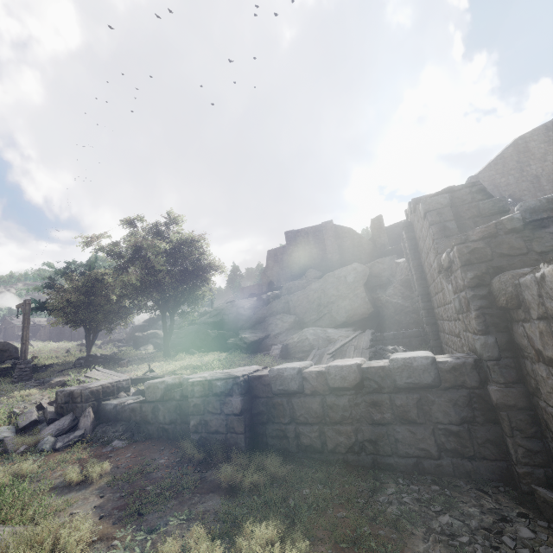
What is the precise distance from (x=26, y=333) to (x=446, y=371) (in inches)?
836

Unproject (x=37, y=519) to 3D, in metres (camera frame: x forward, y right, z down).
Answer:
(3.79, -3.27, 3.33)

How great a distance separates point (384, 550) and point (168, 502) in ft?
9.43

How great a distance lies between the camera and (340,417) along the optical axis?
481 centimetres

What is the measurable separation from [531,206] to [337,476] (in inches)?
188

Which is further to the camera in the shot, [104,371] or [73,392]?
[104,371]

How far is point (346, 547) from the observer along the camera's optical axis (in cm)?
296

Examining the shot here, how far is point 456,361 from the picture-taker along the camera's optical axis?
167 inches

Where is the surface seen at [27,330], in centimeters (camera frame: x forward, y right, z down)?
(1638, -1476, 320)

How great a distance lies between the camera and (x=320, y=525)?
10.8 ft

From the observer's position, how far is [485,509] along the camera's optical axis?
3.38m

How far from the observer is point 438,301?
10109 mm

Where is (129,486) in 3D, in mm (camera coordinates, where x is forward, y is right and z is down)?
(4453, -2373, 3375)

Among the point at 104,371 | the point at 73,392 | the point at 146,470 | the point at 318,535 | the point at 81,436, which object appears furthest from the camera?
the point at 104,371

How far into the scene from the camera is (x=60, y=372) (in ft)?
63.1

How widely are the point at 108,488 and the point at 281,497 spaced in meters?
2.84

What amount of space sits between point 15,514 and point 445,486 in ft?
18.6

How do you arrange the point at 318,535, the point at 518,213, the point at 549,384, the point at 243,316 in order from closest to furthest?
1. the point at 549,384
2. the point at 318,535
3. the point at 518,213
4. the point at 243,316

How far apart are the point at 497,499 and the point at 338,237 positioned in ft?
97.7

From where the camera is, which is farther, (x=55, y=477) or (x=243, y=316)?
(x=243, y=316)

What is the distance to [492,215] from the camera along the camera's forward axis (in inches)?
311

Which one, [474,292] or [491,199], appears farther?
[491,199]

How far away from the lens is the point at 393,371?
179 inches
